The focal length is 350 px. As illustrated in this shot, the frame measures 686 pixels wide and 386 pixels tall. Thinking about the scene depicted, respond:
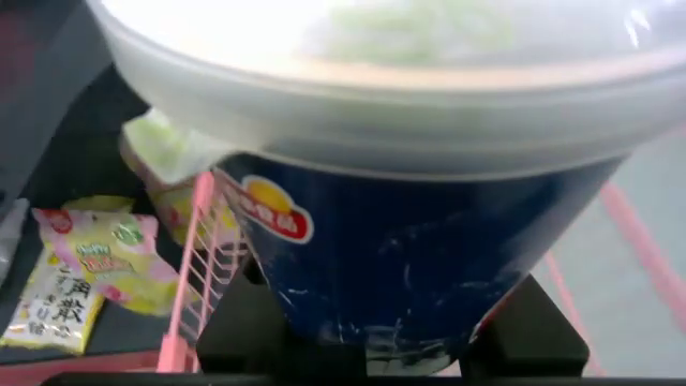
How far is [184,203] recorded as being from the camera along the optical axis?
0.563 meters

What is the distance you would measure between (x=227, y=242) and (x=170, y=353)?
16.6 cm

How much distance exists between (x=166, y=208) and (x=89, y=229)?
0.120m

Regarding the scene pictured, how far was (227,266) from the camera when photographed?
1.481 feet

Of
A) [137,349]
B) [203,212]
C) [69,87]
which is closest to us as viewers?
[69,87]

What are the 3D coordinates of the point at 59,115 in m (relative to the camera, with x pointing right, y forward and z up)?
(-0.207, 0.256, 0.058)

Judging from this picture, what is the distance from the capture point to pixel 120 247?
0.446 meters

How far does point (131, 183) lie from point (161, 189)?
10.6 cm

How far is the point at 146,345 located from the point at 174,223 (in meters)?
0.189

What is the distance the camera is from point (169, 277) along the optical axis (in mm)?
495

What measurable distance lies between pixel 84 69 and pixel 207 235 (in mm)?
220

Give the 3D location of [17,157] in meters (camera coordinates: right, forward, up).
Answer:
(-0.202, 0.218, 0.023)

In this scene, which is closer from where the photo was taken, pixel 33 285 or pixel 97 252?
pixel 97 252

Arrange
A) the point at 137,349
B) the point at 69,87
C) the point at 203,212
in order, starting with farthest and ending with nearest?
the point at 137,349 > the point at 203,212 > the point at 69,87

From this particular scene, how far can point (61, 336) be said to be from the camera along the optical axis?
0.533 meters

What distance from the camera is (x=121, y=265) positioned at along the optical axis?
46.8cm

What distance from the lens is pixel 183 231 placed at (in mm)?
571

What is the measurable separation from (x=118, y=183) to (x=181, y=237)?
0.178 metres

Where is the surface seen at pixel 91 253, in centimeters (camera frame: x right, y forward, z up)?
(-33.0, 46.1, -7.8)

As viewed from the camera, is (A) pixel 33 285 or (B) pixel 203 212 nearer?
(B) pixel 203 212

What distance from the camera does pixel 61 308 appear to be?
54.9 centimetres

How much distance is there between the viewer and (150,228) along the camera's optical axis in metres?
0.436
